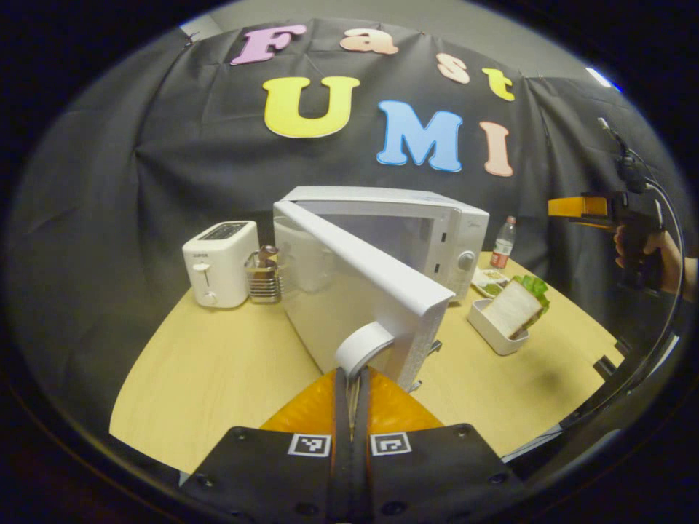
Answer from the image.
[request] Checking: how far is pixel (472, 193) from my camera right now, in inches?
[reply] Roughly 34.1 in from the viewpoint.
[request] Work out how far pixel (210, 381) is from pixel (373, 392). Use inches.
[reply] 13.6 in
[request] Looking at this photo, would you say pixel (467, 199) is nearer to the camera than pixel (210, 381)? Answer yes or no.
[reply] no
[request] Who's farther from the camera here, pixel (501, 375) or pixel (503, 191)?
[reply] The farther one is pixel (503, 191).
[request] Distance of pixel (503, 191) relative to pixel (501, 375), in inches?
[reply] 36.8 in or so.
[request] Of the two, pixel (468, 337) and pixel (373, 392), which is closest to the camera?
[reply] pixel (373, 392)
[request] Give the 3D distance separating pixel (468, 337) and pixel (467, 199). Use inches.
[reply] I get 27.4 in.
